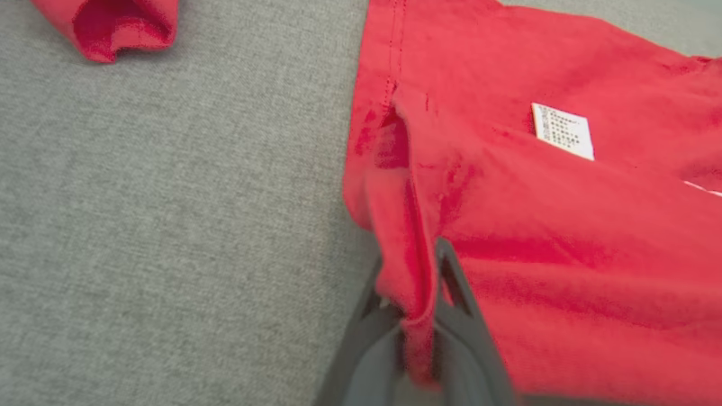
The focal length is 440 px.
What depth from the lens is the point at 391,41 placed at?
0.642ft

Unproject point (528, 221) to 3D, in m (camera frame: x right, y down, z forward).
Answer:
(0.053, 0.006, 0.133)

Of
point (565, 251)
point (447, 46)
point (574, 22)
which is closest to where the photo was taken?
point (565, 251)

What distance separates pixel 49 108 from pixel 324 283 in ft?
0.345

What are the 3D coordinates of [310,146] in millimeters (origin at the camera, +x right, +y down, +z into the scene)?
(-17, -20, 157)

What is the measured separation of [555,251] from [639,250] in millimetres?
33

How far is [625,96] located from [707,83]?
0.059 meters

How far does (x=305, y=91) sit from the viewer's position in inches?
6.77

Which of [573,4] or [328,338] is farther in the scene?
[573,4]

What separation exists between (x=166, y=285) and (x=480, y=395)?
0.308 ft

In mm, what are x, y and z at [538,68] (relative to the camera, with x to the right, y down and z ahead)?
(84, -64, 203)

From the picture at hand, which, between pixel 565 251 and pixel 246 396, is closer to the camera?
pixel 246 396

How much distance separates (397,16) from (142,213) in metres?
0.141

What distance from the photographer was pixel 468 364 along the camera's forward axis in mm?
69

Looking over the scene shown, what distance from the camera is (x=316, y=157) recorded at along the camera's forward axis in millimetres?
155

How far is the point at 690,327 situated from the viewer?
0.131 meters

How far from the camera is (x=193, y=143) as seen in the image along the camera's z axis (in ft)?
0.491

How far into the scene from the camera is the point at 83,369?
0.363ft

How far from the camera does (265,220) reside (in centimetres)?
13.9

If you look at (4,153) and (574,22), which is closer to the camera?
(4,153)

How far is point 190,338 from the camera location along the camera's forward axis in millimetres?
118

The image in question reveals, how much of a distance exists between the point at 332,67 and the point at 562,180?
0.330 feet

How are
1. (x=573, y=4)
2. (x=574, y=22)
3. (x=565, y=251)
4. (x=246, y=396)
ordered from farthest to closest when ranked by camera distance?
(x=573, y=4) > (x=574, y=22) > (x=565, y=251) > (x=246, y=396)
